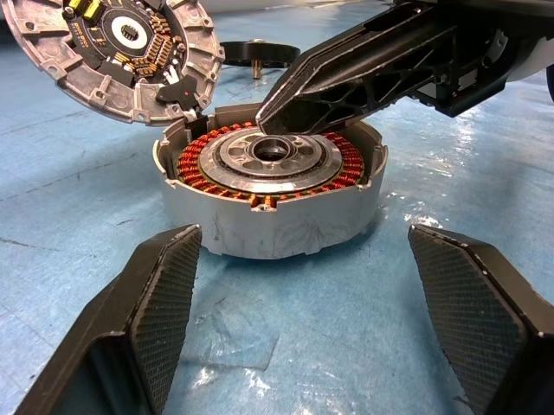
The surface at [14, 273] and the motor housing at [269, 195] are 9.8 cm apart.
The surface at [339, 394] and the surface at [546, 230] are 12.9 cm apart.
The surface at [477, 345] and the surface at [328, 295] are 5.5 cm apart.
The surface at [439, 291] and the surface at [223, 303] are 6.7 cm apart.
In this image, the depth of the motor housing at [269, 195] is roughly 12.5 cm.
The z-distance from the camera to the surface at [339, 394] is 9.2 cm.
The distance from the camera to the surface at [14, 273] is 12.2 cm.
